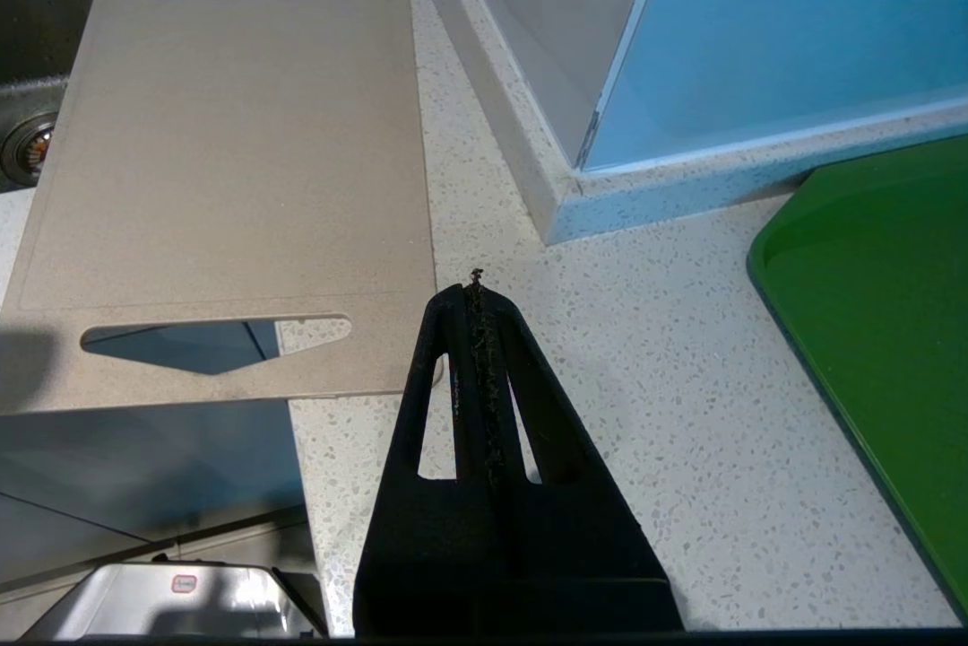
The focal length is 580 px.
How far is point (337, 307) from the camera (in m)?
0.335
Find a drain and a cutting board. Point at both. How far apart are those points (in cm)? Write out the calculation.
Drain: at (29, 140), depth ≈ 66.0 cm
Cutting board: at (231, 205), depth ≈ 36.5 cm
Gap in the image plane ≈ 36.1 cm
Depth gap = 66.0 - 36.5 = 29.5 cm
Distance = √(gap in the image plane² + depth gap²) = √(36.1² + 29.5²) = 46.6 cm
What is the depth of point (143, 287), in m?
0.338
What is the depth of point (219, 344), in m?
0.338
